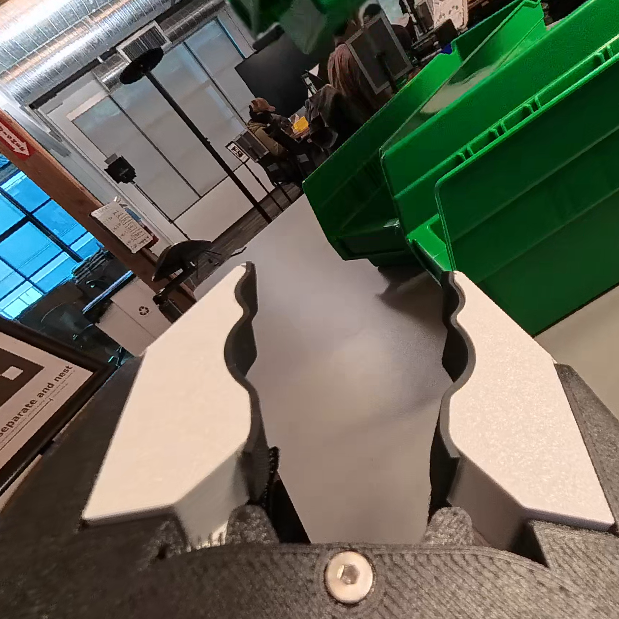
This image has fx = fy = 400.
**Is point (399,443) more distant from the camera than 86 mm?**
Yes.

**depth check: point (136,488) vs point (320,262), which is farther**
point (320,262)

**How far into the scene is point (124,340), counting from the camera? Measure in millimeters.**
3971

